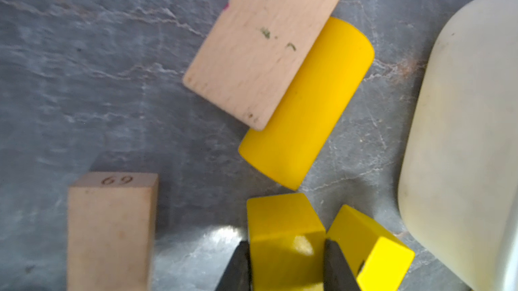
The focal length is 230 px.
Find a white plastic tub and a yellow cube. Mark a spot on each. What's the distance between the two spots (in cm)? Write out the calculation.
White plastic tub: at (513, 233), depth ≈ 7.8 cm
Yellow cube: at (286, 227), depth ≈ 8.8 cm
Difference across the image ≈ 7.8 cm
Depth difference = 8.8 - 7.8 = 1.0 cm
Total distance = √(difference across the image² + depth difference²) = √(7.8² + 1.0²) = 7.9 cm
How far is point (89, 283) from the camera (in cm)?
8.1
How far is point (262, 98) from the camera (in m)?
0.075
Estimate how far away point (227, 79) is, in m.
0.070
